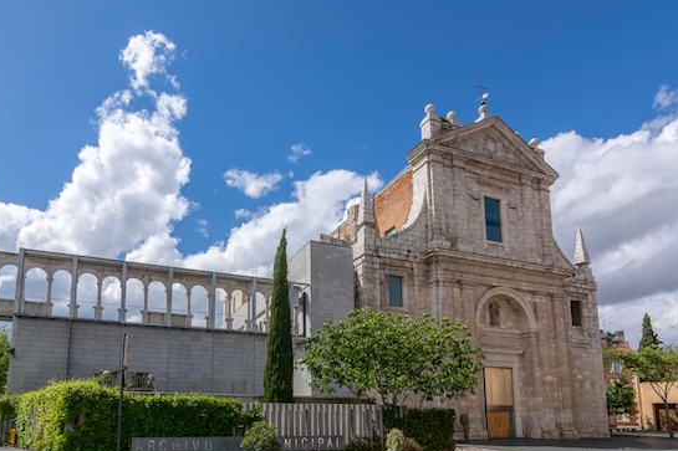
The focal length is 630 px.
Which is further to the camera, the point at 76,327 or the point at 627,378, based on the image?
the point at 627,378

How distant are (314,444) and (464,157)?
21387mm

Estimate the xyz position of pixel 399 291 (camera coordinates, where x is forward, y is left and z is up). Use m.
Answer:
(33.72, -3.25, -3.52)

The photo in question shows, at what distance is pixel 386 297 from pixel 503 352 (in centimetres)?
775

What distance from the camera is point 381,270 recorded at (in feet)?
109

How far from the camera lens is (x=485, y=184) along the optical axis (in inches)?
1481

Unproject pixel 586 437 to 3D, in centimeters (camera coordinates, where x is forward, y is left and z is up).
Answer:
(3646, -1426, -1226)

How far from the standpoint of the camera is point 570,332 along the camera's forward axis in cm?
3840

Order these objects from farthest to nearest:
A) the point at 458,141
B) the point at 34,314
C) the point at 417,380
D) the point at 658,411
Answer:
the point at 658,411, the point at 458,141, the point at 34,314, the point at 417,380

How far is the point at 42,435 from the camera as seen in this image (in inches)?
726

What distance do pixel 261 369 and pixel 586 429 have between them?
20.2 m

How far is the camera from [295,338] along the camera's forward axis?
30.3 meters

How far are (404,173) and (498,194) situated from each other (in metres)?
5.75

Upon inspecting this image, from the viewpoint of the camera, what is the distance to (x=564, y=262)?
3952cm

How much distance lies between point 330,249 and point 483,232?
32.2 feet

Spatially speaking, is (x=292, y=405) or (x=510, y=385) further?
(x=510, y=385)

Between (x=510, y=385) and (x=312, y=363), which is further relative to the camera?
(x=510, y=385)

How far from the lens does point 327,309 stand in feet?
102

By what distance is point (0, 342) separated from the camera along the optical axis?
40838mm

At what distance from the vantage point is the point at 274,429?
17798mm

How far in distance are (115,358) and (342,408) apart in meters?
11.0

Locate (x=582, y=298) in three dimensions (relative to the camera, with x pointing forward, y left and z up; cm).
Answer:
(4030, -1550, -467)

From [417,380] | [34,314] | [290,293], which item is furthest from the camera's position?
[290,293]
